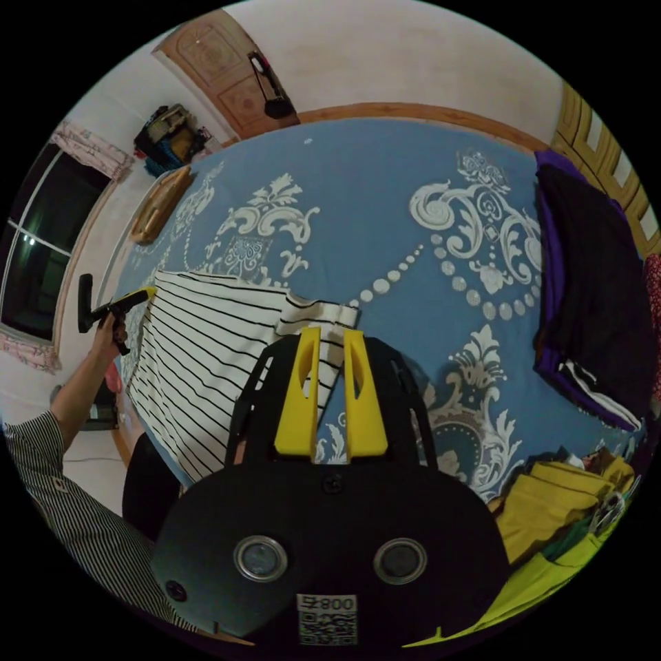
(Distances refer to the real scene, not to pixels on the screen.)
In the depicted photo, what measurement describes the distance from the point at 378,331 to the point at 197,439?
49.5cm

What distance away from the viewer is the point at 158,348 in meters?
0.485

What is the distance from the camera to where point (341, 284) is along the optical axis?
1.164 ft

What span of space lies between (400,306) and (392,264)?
8.2 cm

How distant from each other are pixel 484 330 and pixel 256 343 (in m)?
0.420

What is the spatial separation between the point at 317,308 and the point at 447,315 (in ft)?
0.748

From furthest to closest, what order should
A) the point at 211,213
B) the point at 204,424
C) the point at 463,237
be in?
the point at 211,213 > the point at 204,424 > the point at 463,237

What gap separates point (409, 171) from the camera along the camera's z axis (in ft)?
1.155

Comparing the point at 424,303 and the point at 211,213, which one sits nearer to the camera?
the point at 424,303

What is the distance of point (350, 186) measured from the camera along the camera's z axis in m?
0.391

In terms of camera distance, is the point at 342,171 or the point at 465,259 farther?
the point at 342,171

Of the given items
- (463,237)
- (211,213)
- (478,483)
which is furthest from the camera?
(211,213)

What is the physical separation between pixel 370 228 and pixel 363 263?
0.085 meters

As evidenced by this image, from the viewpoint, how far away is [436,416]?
26.5 centimetres

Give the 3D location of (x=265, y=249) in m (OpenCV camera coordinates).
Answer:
(-0.165, -0.218, 0.432)

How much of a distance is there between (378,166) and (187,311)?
658mm

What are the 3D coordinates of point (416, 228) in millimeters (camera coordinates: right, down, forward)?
(168, -219, 328)

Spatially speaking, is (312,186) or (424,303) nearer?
(424,303)

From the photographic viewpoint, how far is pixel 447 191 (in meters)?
0.317

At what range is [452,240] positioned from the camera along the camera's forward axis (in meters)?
0.303

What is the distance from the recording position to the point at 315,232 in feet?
1.298

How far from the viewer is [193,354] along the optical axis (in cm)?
42.3

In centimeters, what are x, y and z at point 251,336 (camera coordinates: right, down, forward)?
(-16.6, -0.4, 37.8)
